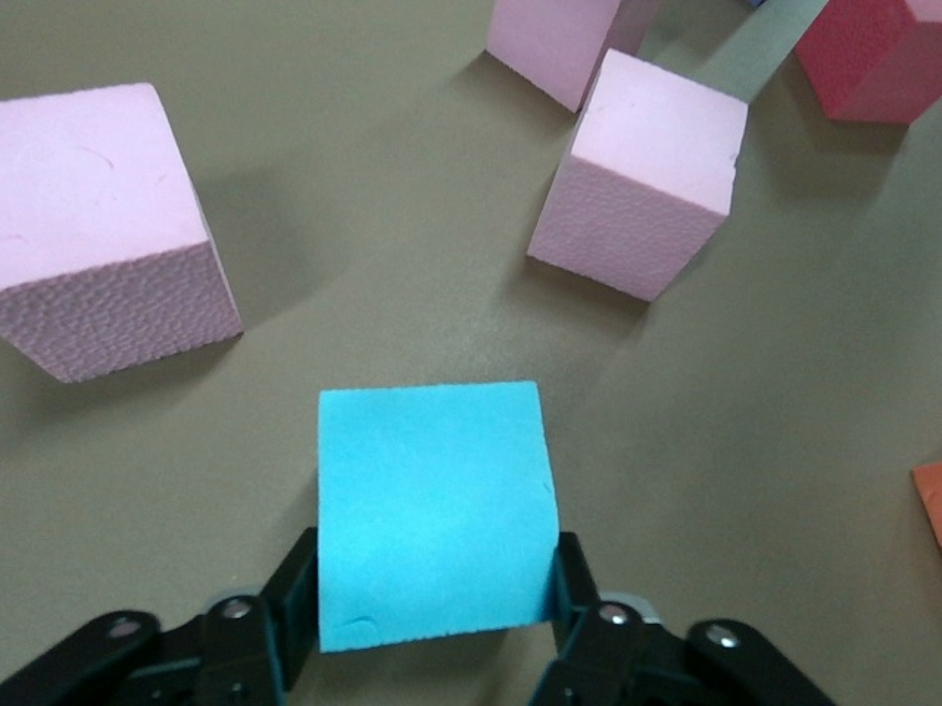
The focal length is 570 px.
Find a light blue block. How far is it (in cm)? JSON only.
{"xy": [439, 521], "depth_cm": 13.8}
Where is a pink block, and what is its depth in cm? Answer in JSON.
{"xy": [112, 280], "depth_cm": 15.5}
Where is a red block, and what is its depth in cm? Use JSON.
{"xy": [869, 52], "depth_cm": 29.9}
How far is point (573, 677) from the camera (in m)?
0.09
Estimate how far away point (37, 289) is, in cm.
14.6
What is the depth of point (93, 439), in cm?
18.6
